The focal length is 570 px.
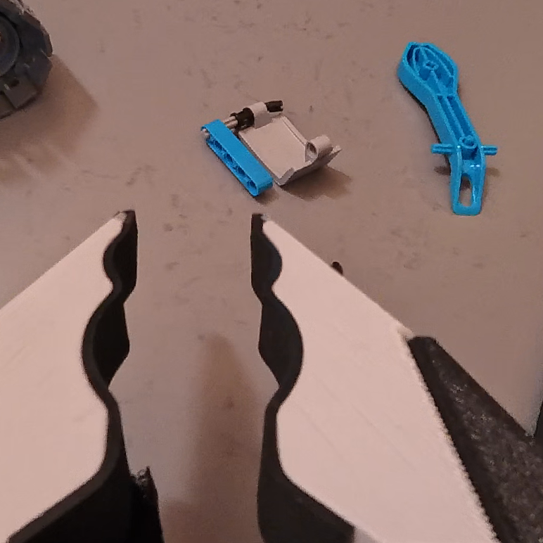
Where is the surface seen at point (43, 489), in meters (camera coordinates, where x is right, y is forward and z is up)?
(-0.028, 0.066, -0.027)

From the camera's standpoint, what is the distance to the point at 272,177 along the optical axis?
23.5 centimetres

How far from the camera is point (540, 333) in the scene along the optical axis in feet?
0.734

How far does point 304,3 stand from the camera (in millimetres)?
301

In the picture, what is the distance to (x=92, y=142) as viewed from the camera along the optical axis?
0.229 meters

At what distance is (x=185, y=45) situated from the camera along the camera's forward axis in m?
0.269

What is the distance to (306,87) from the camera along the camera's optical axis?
10.63 inches

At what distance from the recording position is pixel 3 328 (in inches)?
3.55

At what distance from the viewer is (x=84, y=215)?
0.690ft

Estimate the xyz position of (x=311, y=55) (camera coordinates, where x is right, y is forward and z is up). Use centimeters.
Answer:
(1.7, 28.2, 10.6)

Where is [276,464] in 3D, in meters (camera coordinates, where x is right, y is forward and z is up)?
(0.000, 0.074, -0.025)

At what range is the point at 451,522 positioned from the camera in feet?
0.226
